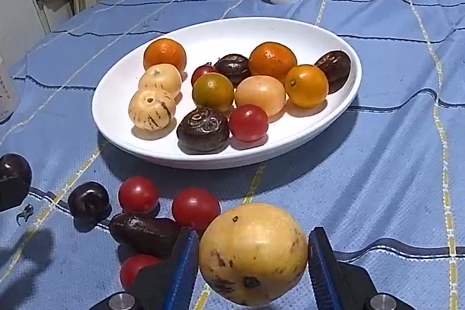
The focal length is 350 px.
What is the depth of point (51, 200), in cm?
26.1
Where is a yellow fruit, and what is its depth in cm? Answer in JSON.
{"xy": [253, 252], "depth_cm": 11.2}
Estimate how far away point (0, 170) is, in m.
0.175
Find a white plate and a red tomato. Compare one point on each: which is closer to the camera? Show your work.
White plate: at (209, 40), depth ≈ 41.1 cm
Red tomato: at (194, 209), depth ≈ 21.1 cm
Depths: 21.1 < 41.1
Closer to the camera: red tomato
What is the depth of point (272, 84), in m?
0.289
